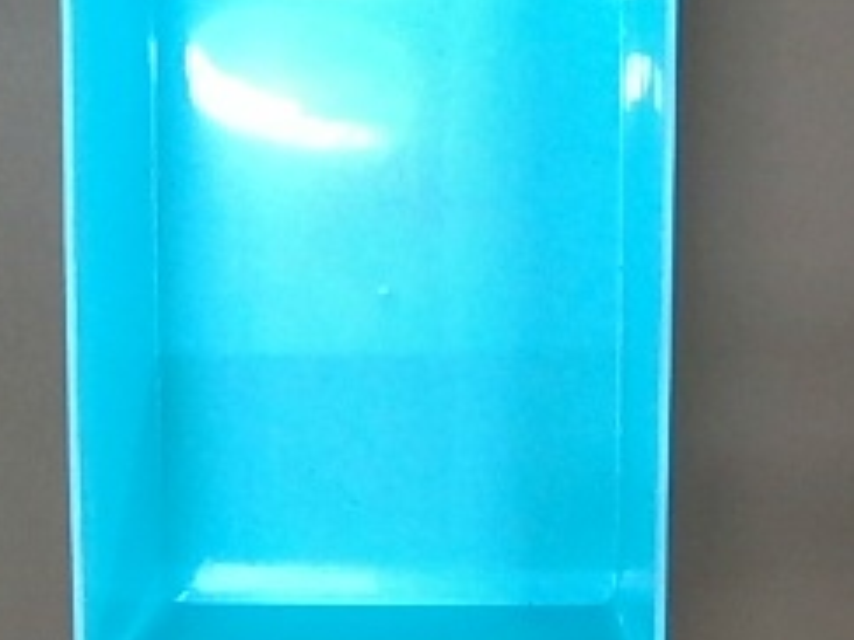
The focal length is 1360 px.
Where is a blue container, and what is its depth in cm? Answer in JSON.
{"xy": [372, 141], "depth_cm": 63.5}
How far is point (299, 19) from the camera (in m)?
0.630
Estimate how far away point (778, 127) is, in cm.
63.9
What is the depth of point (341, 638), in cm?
61.8
